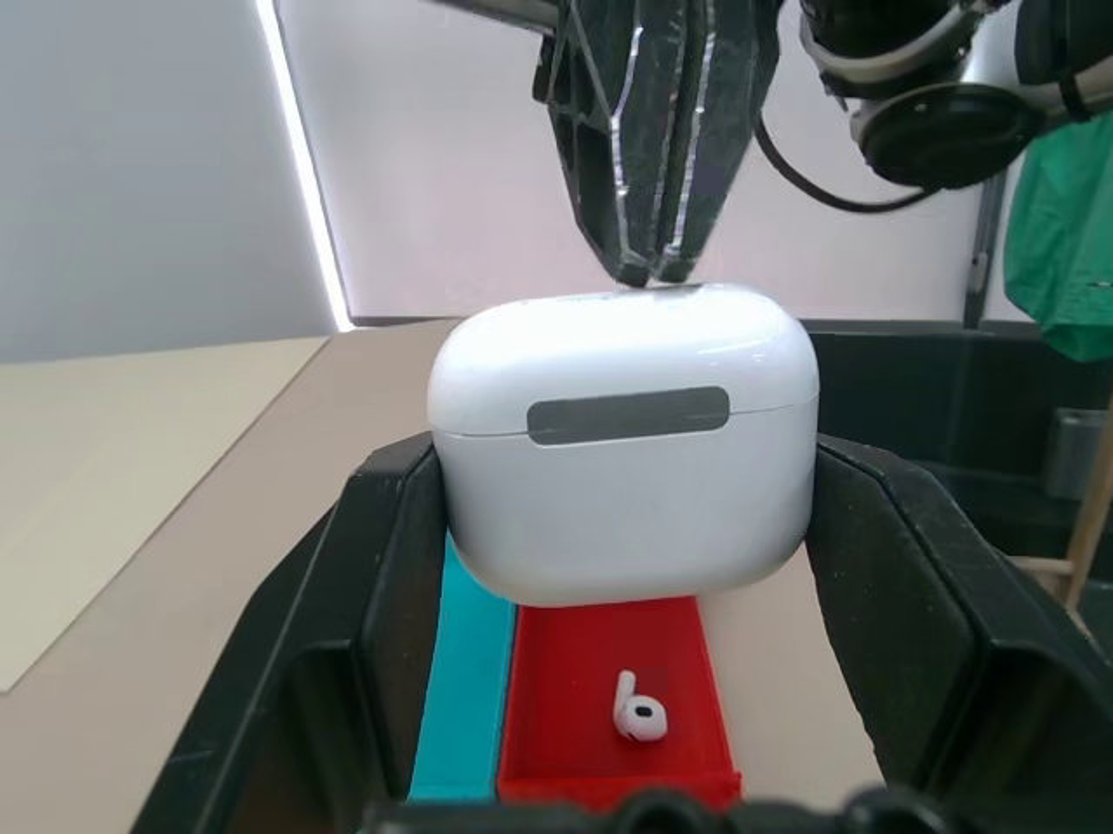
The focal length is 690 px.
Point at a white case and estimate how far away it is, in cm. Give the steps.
Location: (623, 435)
Endpoints: (443, 460), (814, 430)
Size in pixels = √((814 − 443)² + (460 − 430)²) = 372 px
Real size ≈ 4.7 cm
Depth = focal length × real size ÷ size in pixels = 690 × 4.7 ÷ 372 = 8.7 cm
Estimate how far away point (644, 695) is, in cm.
25.0
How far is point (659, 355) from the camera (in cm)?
8.2
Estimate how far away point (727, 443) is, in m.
0.083
